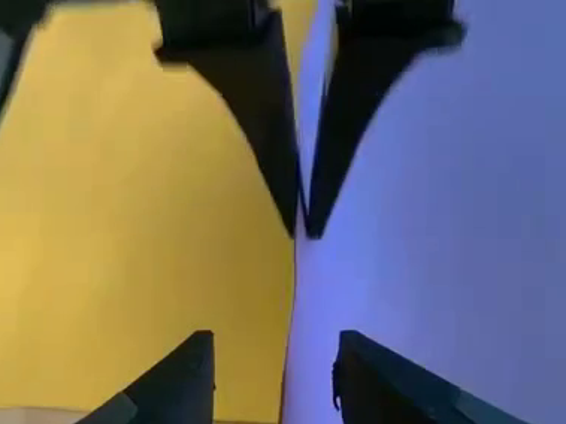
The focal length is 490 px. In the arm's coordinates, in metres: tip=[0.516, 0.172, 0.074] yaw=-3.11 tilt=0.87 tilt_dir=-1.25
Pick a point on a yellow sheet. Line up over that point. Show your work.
Yellow sheet: at (120, 245)
Going straight down, the gripper lands at: (334, 412)
Gap right in the image ≈ -0.100 m
Gap up in the image ≈ 0.089 m
Image right, in the arm's axes = (cos(yaw), sin(yaw)) = (cos(-3.11), sin(-3.11)) = (-1.000, -0.032)
Image up, in the arm's axes = (-sin(yaw), cos(yaw)) = (0.032, -1.000)
Move = gap right * image right + gap up * image up = -0.100 * (-1.000, -0.032) + 0.089 * (0.032, -1.000) = (0.103, -0.086) m
Goal = tip + move = (0.516, 0.172) + (0.103, -0.086) = (0.619, 0.086) m
Length of the move = sqrt(0.103^2 + (-0.086)^2) = 0.134 m
Lined up to begin with (within 0.02 m)? 0.134 >= 0.02, so no
